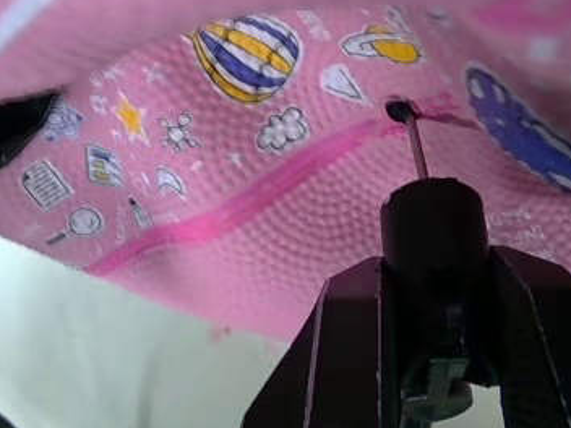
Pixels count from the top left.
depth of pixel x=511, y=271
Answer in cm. 8.5 centimeters
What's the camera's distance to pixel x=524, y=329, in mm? 75 millimeters
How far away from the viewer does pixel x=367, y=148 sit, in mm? 123 millimeters
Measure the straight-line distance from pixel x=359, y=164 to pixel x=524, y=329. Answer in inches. 2.3 inches
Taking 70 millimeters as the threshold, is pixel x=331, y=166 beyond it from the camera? yes
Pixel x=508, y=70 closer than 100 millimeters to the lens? yes
